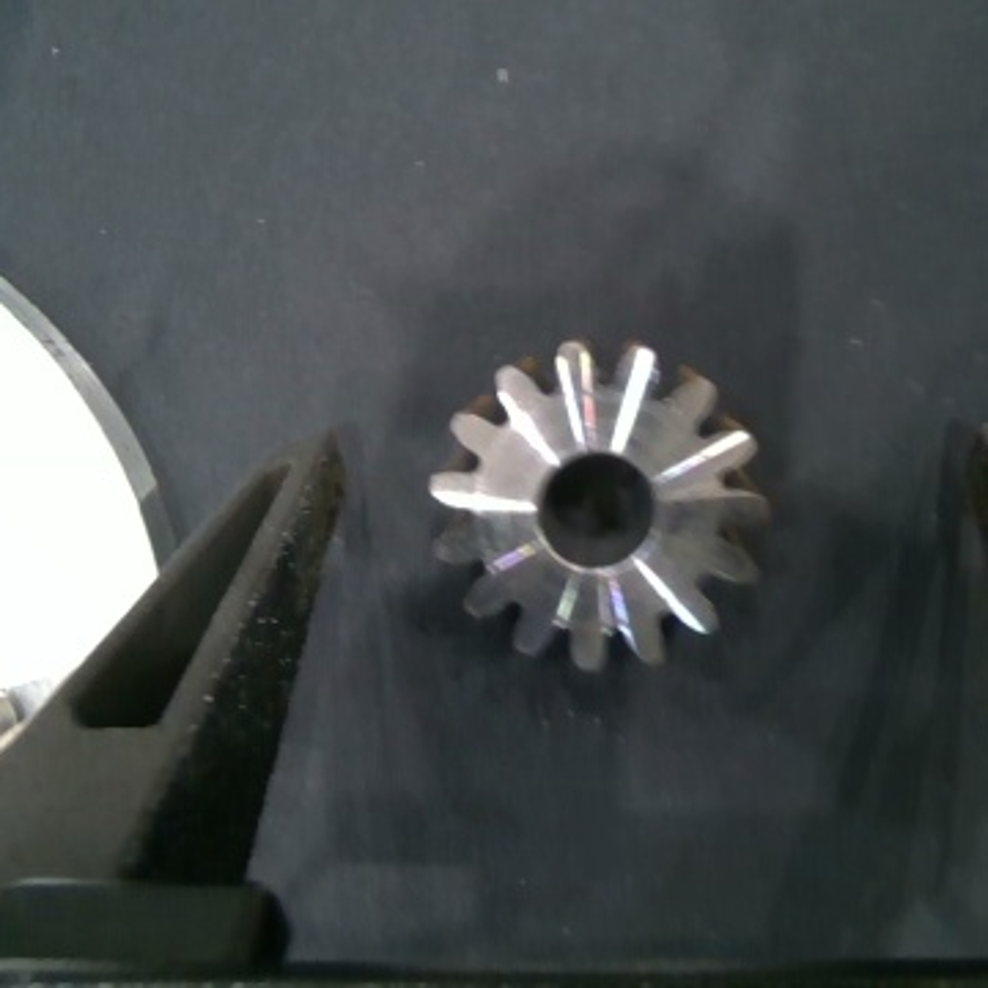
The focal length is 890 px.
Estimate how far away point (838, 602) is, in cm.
13.9
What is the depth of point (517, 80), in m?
0.126
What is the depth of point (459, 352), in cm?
13.3
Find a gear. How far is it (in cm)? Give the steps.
Pixel: (599, 506)
Edge pixels: (456, 517), (749, 491)
Apparent size = sqrt((749 - 456)**2 + (517 - 491)**2) = 294 px
Physical size ~ 3.8 cm
Depth = focal length * physical size / apparent size = 890 * 3.8 / 294 = 11.5 cm
